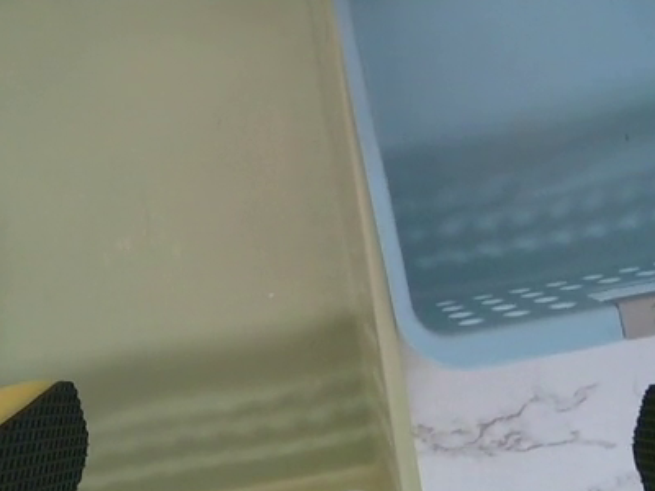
remaining stroke from the jaw tips to the green basket at x=79, y=179 ... 18 centimetres
the green basket at x=79, y=179 horizontal side vs hand ... left
